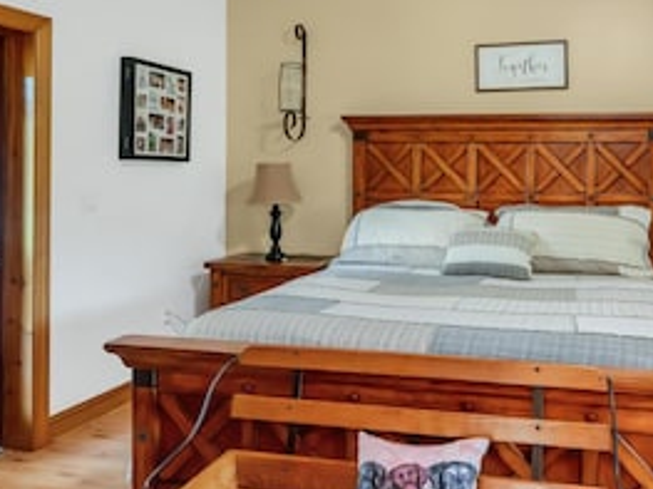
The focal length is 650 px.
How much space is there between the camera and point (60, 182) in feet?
11.5

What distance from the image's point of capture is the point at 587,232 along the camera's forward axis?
3279 mm

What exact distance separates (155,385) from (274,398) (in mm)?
451

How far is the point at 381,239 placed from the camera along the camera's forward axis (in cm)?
366

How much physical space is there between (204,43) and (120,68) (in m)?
0.83

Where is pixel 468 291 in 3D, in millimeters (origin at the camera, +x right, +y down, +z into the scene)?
(621, 195, 2781)

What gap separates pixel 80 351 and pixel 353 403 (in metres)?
2.02

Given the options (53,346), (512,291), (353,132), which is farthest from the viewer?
(353,132)

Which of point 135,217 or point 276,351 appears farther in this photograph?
point 135,217

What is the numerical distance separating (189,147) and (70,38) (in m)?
1.07

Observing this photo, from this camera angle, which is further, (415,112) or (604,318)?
(415,112)

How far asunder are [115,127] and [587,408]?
2911 millimetres

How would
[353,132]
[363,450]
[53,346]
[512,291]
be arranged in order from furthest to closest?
[353,132], [53,346], [512,291], [363,450]

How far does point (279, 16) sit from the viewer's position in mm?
4492

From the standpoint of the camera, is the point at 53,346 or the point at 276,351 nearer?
the point at 276,351

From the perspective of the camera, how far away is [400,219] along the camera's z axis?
145 inches

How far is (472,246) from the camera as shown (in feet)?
10.5

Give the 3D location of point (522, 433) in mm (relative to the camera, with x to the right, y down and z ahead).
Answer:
(567, 530, 1855)

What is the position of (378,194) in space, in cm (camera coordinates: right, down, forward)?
(36, -34, 425)

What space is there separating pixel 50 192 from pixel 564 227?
2.55 meters

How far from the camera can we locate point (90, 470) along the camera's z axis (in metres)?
3.24

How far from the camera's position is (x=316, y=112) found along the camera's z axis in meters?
4.47

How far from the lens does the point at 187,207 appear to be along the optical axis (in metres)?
4.45
